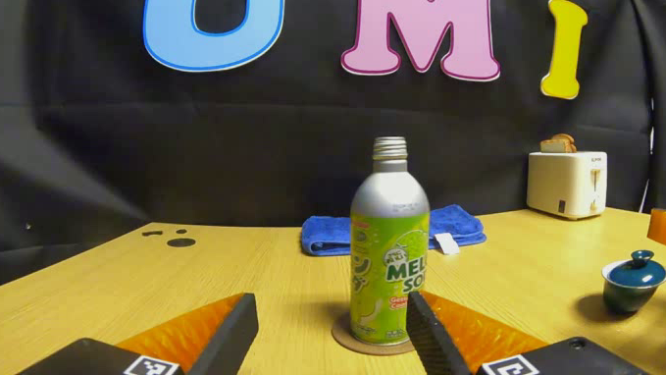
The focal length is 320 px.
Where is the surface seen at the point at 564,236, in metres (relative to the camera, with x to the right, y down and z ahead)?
(0.426, 0.118, 0.468)

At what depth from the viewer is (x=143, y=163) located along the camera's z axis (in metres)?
0.538

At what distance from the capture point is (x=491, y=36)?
0.531m

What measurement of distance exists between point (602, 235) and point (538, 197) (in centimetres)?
25.9

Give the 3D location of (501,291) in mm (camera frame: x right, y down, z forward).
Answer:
(191, 142, 311)

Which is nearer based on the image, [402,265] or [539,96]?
[402,265]

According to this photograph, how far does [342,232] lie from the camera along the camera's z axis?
1.787 ft

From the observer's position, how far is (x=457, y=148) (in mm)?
622

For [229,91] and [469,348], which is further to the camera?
[229,91]

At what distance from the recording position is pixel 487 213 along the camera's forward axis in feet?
2.273

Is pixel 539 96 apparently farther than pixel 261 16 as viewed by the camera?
Yes

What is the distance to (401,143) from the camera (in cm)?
22.0

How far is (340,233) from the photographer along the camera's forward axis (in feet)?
1.761

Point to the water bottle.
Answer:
(388,255)

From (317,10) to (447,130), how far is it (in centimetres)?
36.6

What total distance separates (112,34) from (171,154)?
1.004ft

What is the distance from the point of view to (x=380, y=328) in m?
0.225

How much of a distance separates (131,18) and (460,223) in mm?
772
